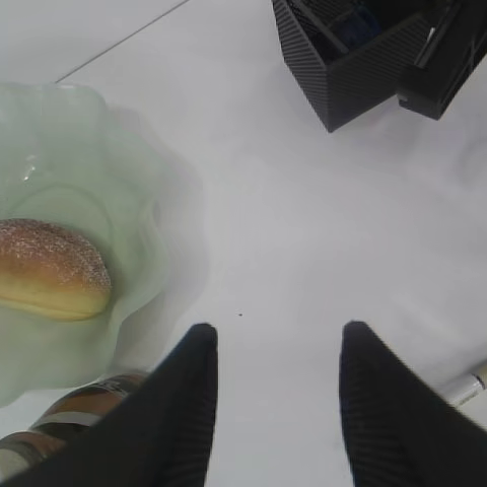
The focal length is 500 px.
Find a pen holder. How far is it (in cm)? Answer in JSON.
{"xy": [352, 58], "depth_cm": 27.0}
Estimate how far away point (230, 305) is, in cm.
36.3
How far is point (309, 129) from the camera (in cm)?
37.6
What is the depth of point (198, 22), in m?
0.402
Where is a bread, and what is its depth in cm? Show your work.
Pixel: (39, 268)
Opposite edges: (18, 309), (41, 222)
Size in the image = sqrt((41 - 18)**2 + (309 - 222)**2) = 90 px
True size ~ 5.8 cm
Depth = focal length * true size / size in the image = 500 * 5.8 / 90 = 32.2 cm
